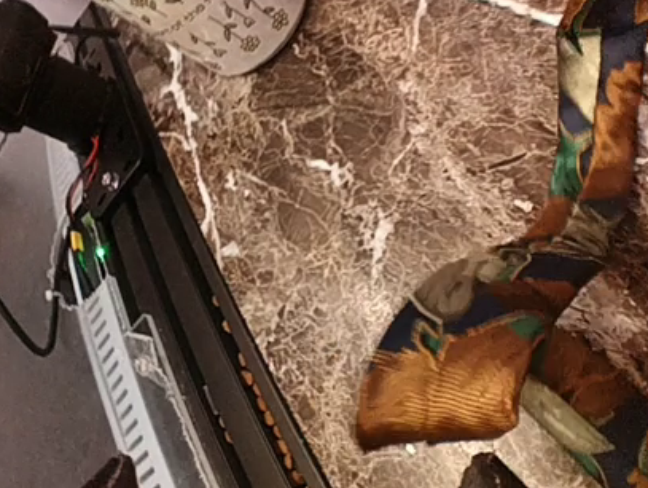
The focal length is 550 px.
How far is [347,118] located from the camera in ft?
0.874

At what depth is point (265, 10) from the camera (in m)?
0.280

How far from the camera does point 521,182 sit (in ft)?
0.673

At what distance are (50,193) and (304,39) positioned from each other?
29.0 cm

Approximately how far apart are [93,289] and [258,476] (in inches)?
7.66

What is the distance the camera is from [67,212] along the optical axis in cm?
40.4

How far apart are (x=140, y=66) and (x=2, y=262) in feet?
0.825

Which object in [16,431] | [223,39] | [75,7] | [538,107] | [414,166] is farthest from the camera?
[75,7]

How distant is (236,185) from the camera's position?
0.303 metres

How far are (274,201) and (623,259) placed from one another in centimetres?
17.3

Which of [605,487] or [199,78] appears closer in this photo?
[605,487]

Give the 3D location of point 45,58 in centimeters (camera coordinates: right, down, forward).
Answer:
(-20.0, -13.1, 34.0)

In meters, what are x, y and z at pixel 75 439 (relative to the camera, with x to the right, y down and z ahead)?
(-0.170, 0.137, 0.335)

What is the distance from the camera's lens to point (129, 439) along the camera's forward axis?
300 mm

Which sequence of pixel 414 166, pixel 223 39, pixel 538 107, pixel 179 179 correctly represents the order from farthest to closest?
pixel 179 179
pixel 223 39
pixel 414 166
pixel 538 107

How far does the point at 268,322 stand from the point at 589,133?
0.169 meters

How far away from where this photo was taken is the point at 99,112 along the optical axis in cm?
39.3

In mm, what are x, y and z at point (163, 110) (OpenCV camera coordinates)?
(-116, -95, 372)

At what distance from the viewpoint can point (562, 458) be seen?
0.170 m

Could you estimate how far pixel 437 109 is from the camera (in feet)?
0.776

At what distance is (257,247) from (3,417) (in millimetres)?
319

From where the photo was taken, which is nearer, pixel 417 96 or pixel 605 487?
pixel 605 487

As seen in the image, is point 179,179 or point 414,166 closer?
point 414,166
